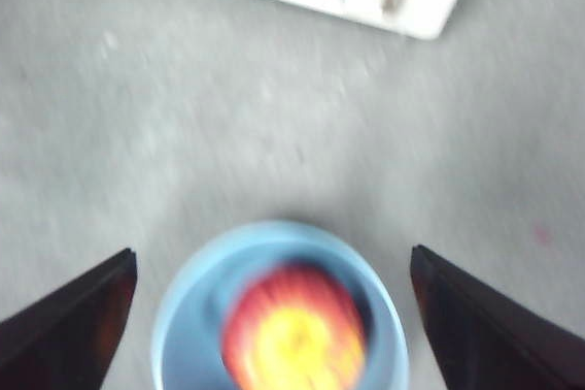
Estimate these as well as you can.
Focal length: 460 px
whats the distance to the blue bowl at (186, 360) from the gripper fingers
In centimetres, please. Leave out the unit. -> 14.7
Lining up with the apple — what's the left/right and up/down move for the gripper? In centimetres, please. -> right 0.8 / down 9.0
Quick check: fingertips to the apple, along the approach axis, how far? In centimetres, please. Leave out the unit. -> 6.4
